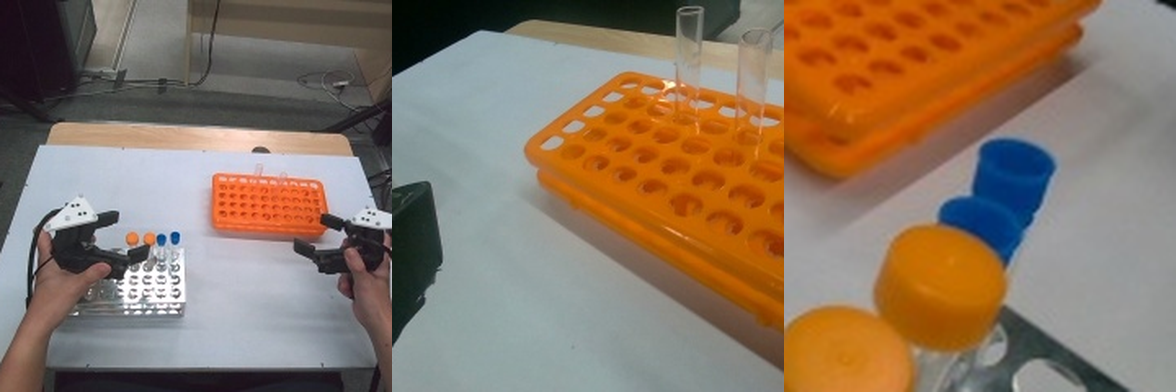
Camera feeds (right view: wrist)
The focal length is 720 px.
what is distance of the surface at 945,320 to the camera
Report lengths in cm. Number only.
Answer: 11.5
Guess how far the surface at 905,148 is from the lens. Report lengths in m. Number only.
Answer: 0.359
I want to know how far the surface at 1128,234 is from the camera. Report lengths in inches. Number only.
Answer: 14.5
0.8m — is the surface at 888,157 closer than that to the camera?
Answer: Yep
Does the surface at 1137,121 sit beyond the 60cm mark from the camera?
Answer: Nope
